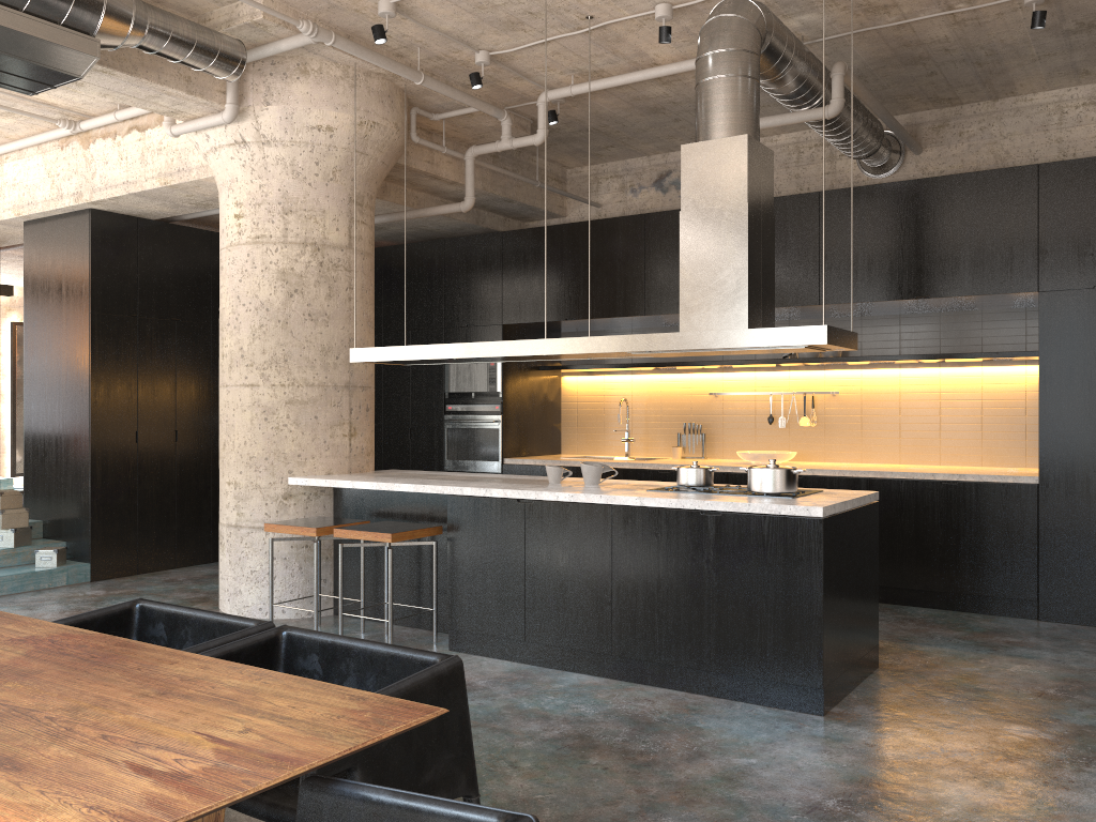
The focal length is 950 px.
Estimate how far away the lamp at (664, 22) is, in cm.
562.1
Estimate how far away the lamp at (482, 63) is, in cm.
637.0
